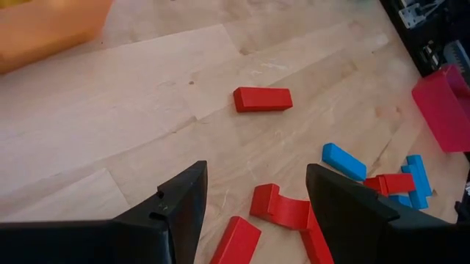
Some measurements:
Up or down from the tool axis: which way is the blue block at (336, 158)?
You'd move down.
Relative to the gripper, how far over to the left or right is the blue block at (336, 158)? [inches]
Around 4.8 inches to the right.
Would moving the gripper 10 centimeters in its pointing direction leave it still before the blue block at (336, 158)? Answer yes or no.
yes
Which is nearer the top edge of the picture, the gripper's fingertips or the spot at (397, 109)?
The spot at (397, 109) is closer to the top edge than the gripper's fingertips.
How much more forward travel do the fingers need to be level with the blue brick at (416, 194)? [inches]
9.9 inches.
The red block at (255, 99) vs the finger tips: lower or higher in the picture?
In the picture, the red block at (255, 99) appears higher than the finger tips.
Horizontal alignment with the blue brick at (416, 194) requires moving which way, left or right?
Hmm, right.
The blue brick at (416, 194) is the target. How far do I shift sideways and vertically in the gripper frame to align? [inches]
Move the gripper 11.8 inches to the right and 7.2 inches down.
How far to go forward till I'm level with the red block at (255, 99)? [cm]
Roughly 17.0 centimeters.
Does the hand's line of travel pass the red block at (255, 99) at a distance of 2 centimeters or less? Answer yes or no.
yes
